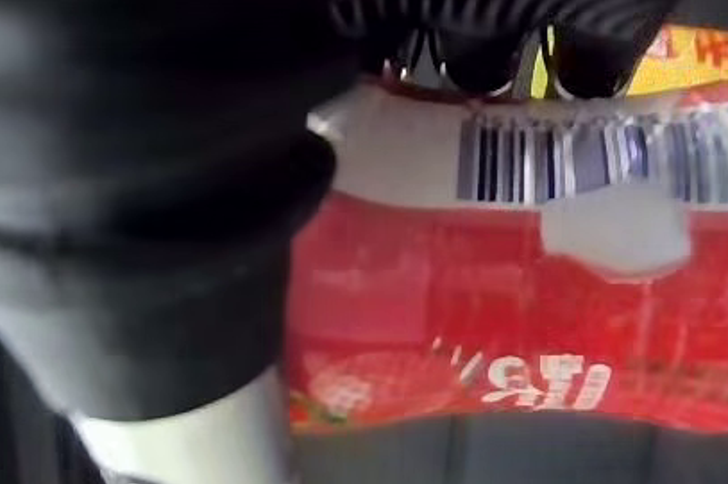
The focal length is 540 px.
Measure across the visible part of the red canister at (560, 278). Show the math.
Physical size ~ 5.1 cm
Edges: (559, 411), (563, 104)
Apparent size = sqrt((563 - 559)**2 + (411 - 104)**2) = 307 px
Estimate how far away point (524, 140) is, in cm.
8.4
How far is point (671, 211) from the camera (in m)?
0.080
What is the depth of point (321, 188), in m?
0.065
